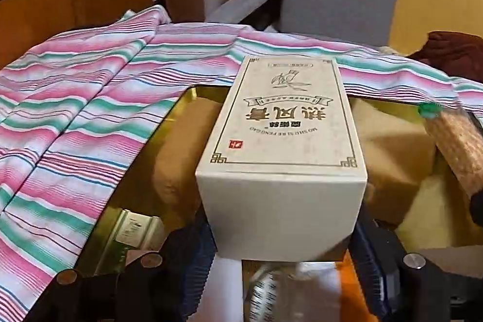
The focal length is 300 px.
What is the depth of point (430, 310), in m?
0.056
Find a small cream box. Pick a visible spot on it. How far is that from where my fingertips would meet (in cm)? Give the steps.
Where the fingertips would meet: pixel (280, 200), depth ≈ 13.1 cm
Small cream box: pixel (281, 170), depth ≈ 9.0 cm
Forward = object depth − fingertip depth = 9.0 − 13.1 = -4.1 cm
Right of the fingertips ≈ 0.0 cm
Down from the fingertips ≈ -2.0 cm
Distance = √(forward² + right² + down²) = √((-4.1)² + 0.0² + (-2.0)²) = 4.6 cm
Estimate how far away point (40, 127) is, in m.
0.285
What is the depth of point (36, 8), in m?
0.524
